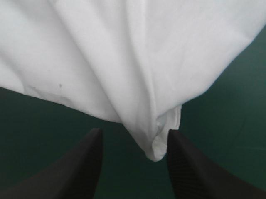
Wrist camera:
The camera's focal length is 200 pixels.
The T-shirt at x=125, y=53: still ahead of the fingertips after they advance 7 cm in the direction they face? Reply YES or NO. NO
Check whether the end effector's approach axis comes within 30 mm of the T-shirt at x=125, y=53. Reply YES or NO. NO
